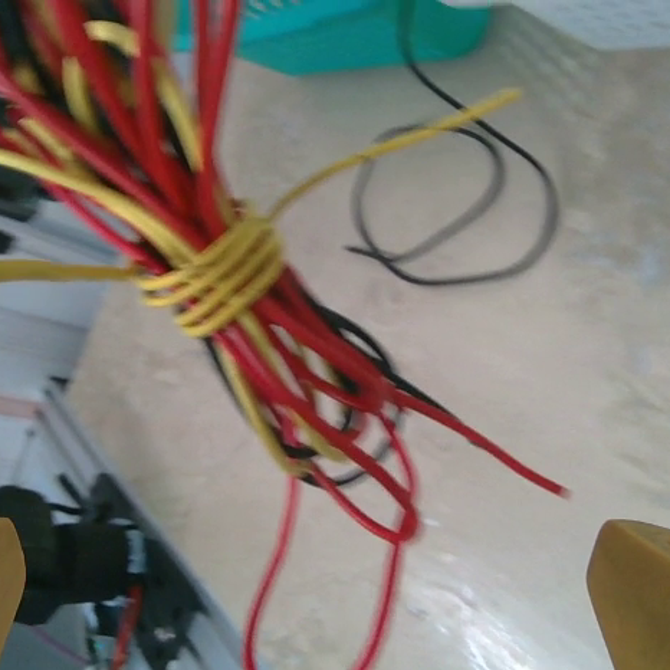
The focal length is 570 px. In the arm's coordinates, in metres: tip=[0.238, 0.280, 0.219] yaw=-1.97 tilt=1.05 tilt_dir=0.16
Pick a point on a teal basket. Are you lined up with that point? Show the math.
Teal basket: at (295, 36)
Where the gripper would land if it went straight down: (644, 551)
Offset right in the image ~ -0.116 m
Offset up in the image ~ 0.300 m
Image right, in the arm's axes = (cos(yaw), sin(yaw)) = (cos(-1.97), sin(-1.97)) = (-0.389, -0.921)
Image up, in the arm's axes = (-sin(yaw), cos(yaw)) = (0.921, -0.389)
Move = offset right * image right + offset up * image up = -0.116 * (-0.389, -0.921) + 0.300 * (0.921, -0.389) = (0.321, -0.010) m
New position = tip + move = (0.238, 0.280) + (0.321, -0.010) = (0.559, 0.270) m
Length of the move = sqrt(0.321**2 + (-0.010)**2) = 0.321 m
Lined up (within 0.02 m)? 0.321 >= 0.02, so no
